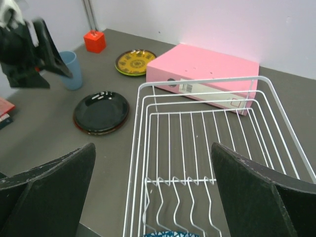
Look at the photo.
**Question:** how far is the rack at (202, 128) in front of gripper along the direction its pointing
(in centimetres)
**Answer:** 23.8 cm from the fingertips.

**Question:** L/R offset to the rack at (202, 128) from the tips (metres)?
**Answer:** Close to 0.125 m right.

